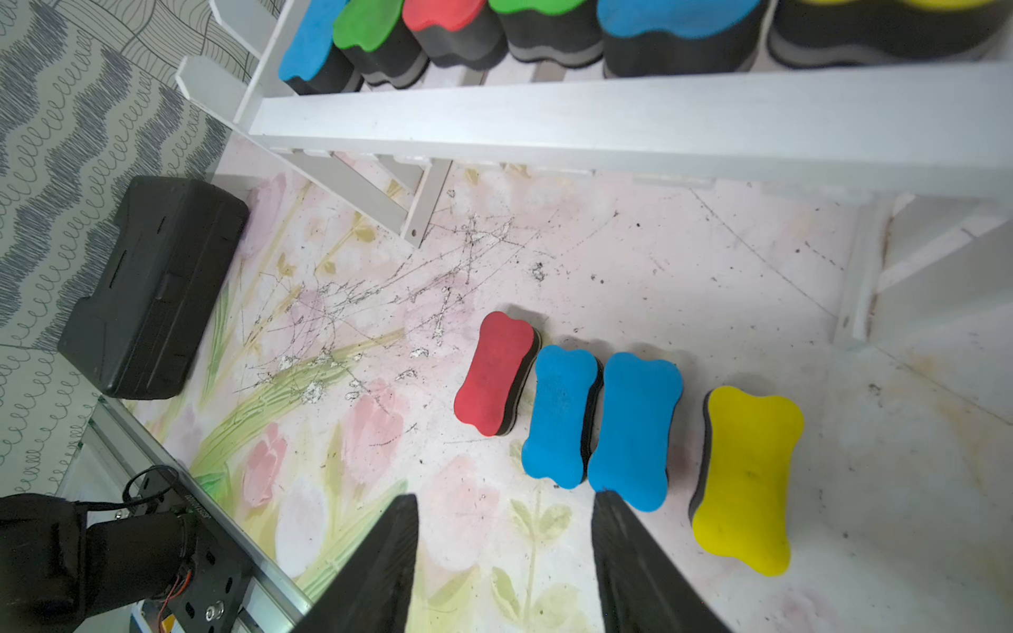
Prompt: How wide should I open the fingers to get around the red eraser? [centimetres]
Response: 3.8

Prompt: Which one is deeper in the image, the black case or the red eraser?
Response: black case

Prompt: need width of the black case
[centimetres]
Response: 14.0

